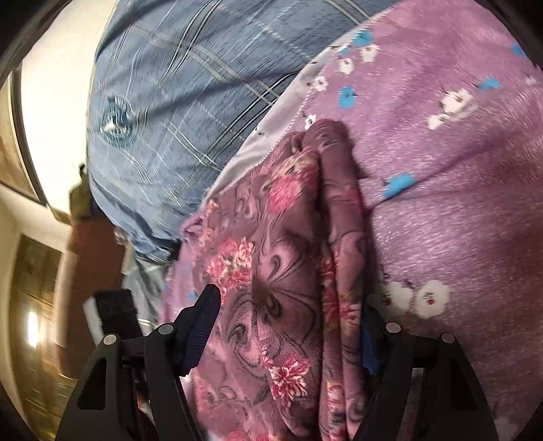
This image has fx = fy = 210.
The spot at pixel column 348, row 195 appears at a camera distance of 11.7 cm.
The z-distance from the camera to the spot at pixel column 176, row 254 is 55.4 cm.
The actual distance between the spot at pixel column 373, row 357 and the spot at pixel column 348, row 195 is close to 8.9 cm.
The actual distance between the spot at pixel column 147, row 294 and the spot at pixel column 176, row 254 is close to 18.8 cm.
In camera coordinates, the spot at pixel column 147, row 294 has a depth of 55.8 cm.
